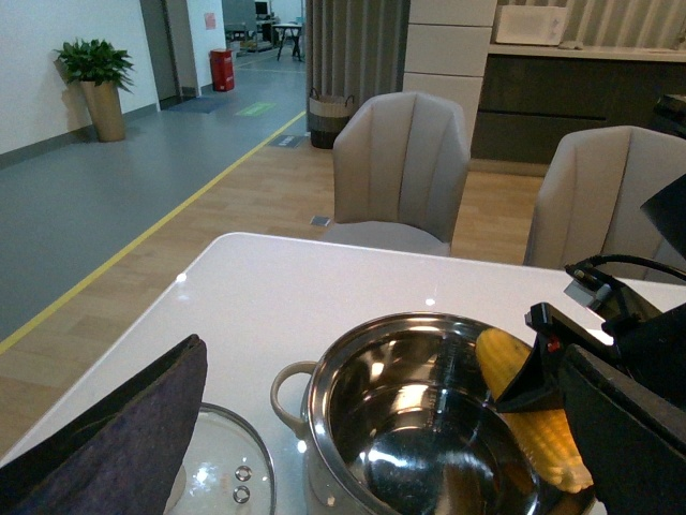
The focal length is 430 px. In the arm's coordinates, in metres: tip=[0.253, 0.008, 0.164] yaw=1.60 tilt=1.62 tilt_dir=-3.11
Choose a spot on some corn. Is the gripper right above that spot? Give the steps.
Corn: at (531, 417)
Spot straight below the gripper: below the image
Gap right in the image ≈ 0.122 m
Gap up in the image ≈ 0.126 m
Image right, in the arm's axes = (cos(yaw), sin(yaw)) = (cos(1.60), sin(1.60)) = (-0.029, 1.000)
Image up, in the arm's axes = (-sin(yaw), cos(yaw)) = (-1.000, -0.029)
Move = gap right × image right + gap up × image up = 0.122 × (-0.029, 1.000) + 0.126 × (-1.000, -0.029) = (-0.130, 0.118) m
Target = tip + move = (0.253, 0.008) + (-0.130, 0.118) = (0.123, 0.126) m
Distance to move = √((-0.130)² + 0.118²) = 0.176 m
Lined up (within 0.02 m)? 0.176 ≥ 0.02, so no
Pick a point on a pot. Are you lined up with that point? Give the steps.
Pot: at (323, 398)
Spot straight below the gripper: below the image
Gap right in the image ≈ -0.020 m
Gap up in the image ≈ 0.190 m
Image right, in the arm's axes = (cos(yaw), sin(yaw)) = (cos(1.60), sin(1.60)) = (-0.029, 1.000)
Image up, in the arm's axes = (-sin(yaw), cos(yaw)) = (-1.000, -0.029)
Move = gap right × image right + gap up × image up = -0.020 × (-0.029, 1.000) + 0.190 × (-1.000, -0.029) = (-0.189, -0.026) m
Target = tip + move = (0.253, 0.008) + (-0.189, -0.026) = (0.064, -0.018) m
Distance to move = √((-0.189)² + (-0.026)²) = 0.191 m
Lined up (within 0.02 m)? 0.191 ≥ 0.02, so no
